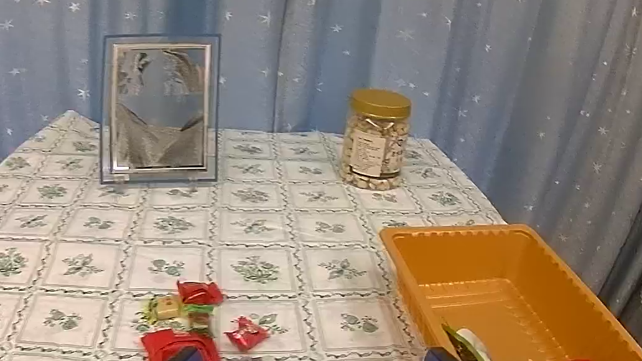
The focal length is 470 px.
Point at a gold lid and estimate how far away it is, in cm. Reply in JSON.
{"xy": [370, 102], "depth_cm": 66.9}
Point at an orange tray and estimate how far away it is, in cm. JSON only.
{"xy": [498, 282], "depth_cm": 55.1}
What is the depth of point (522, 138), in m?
1.030
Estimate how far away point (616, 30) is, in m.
0.917
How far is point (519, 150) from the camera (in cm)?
104.6
